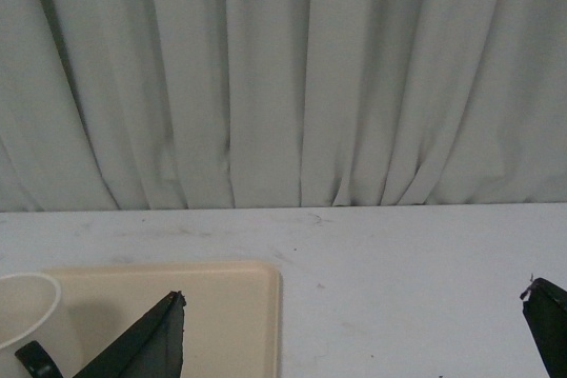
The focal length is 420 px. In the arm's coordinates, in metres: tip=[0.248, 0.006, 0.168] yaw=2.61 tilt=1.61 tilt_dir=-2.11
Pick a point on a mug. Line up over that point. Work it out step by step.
Mug: pixel (9, 342)
Going straight down, the gripper lands: below the image
Offset right in the image ~ -0.230 m
Offset up in the image ~ 0.147 m
Image right, in the arm's axes = (cos(yaw), sin(yaw)) = (cos(2.61), sin(2.61)) = (-0.862, 0.507)
Image up, in the arm's axes = (-sin(yaw), cos(yaw)) = (-0.507, -0.862)
Move = offset right * image right + offset up * image up = -0.230 * (-0.862, 0.507) + 0.147 * (-0.507, -0.862) = (0.124, -0.243) m
New position = tip + move = (0.248, 0.006) + (0.124, -0.243) = (0.372, -0.237) m
Distance to move = sqrt(0.124**2 + (-0.243)**2) = 0.273 m
Lined up to begin with (within 0.02 m)? 0.273 >= 0.02, so no
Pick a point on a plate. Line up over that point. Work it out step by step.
Plate: pixel (225, 342)
Going straight down, the gripper lands: below the image
Offset right in the image ~ -0.091 m
Offset up in the image ~ 0.227 m
Image right, in the arm's axes = (cos(yaw), sin(yaw)) = (cos(2.61), sin(2.61)) = (-0.862, 0.507)
Image up, in the arm's axes = (-sin(yaw), cos(yaw)) = (-0.507, -0.862)
Move = offset right * image right + offset up * image up = -0.091 * (-0.862, 0.507) + 0.227 * (-0.507, -0.862) = (-0.037, -0.242) m
New position = tip + move = (0.248, 0.006) + (-0.037, -0.242) = (0.211, -0.236) m
Distance to move = sqrt((-0.037)**2 + (-0.242)**2) = 0.245 m
Lined up to begin with (within 0.02 m)? 0.245 >= 0.02, so no
